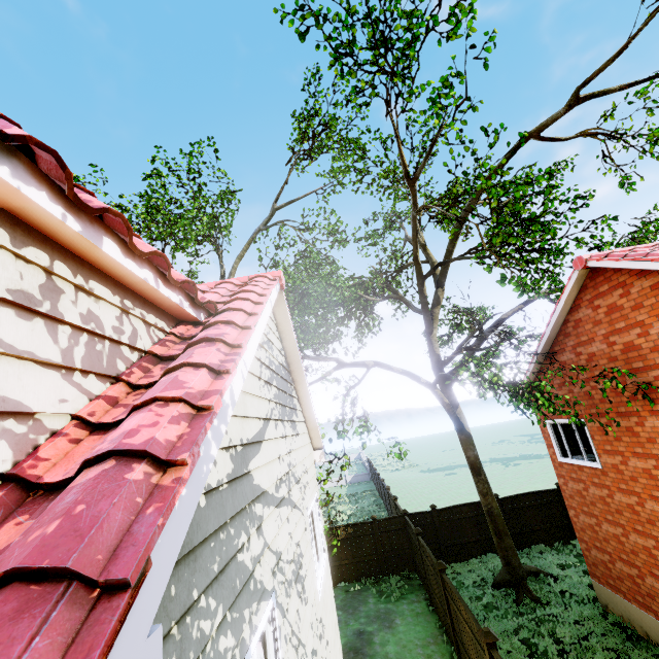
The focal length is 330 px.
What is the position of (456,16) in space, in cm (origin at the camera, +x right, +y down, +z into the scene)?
(269, -660, 696)

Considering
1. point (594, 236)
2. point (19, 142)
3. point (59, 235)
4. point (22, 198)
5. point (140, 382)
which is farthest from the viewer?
point (594, 236)

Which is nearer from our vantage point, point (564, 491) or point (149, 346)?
point (149, 346)

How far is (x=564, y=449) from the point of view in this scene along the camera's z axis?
1188cm

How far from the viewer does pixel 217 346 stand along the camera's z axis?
247 centimetres

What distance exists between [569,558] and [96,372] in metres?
18.7

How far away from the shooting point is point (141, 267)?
241 cm

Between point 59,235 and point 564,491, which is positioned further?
point 564,491

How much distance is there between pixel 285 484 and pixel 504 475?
33377 millimetres

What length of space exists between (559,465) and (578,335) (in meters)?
5.03

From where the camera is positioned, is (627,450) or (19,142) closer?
(19,142)

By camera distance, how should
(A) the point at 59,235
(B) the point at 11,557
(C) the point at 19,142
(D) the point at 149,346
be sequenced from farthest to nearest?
(D) the point at 149,346 → (A) the point at 59,235 → (C) the point at 19,142 → (B) the point at 11,557

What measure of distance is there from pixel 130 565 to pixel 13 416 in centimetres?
99

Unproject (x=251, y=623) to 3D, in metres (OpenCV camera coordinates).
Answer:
(-0.60, 2.26, 2.54)

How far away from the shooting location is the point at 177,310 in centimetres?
302

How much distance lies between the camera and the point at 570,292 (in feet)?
30.2

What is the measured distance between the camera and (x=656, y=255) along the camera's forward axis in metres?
6.75

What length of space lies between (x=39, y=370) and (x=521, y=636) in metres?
14.1

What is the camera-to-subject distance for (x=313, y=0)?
21.2 ft

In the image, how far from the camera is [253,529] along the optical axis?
293 cm

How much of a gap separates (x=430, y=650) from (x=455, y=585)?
3.77 m

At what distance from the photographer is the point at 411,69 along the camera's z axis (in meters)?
8.64

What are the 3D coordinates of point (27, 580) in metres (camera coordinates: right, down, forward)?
(-0.84, 0.69, 0.91)
